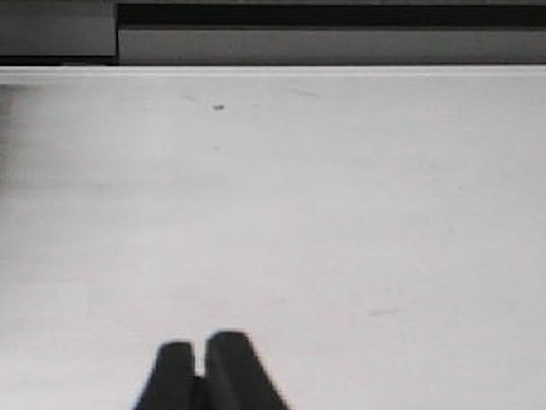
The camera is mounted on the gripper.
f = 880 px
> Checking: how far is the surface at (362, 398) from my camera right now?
40 cm
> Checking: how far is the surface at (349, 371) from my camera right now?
41 cm
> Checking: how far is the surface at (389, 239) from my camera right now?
52 cm
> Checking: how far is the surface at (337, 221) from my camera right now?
53 cm
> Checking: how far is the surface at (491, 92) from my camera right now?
72 cm
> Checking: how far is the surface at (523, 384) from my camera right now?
41 cm
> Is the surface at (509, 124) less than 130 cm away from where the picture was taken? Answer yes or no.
yes
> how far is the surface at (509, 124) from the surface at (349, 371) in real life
32 cm
